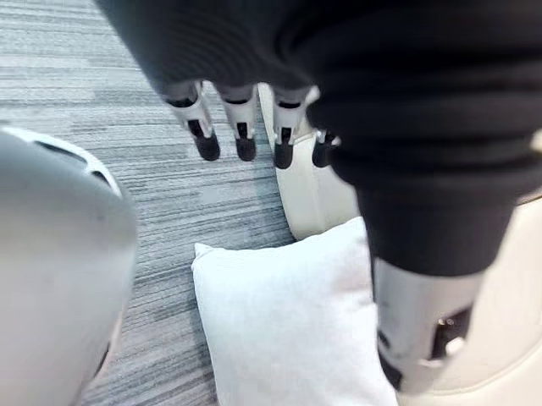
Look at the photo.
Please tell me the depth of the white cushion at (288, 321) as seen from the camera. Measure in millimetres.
306
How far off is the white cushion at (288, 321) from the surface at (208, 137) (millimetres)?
240
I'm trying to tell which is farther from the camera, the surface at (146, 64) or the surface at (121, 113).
surface at (121, 113)
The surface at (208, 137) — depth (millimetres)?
153
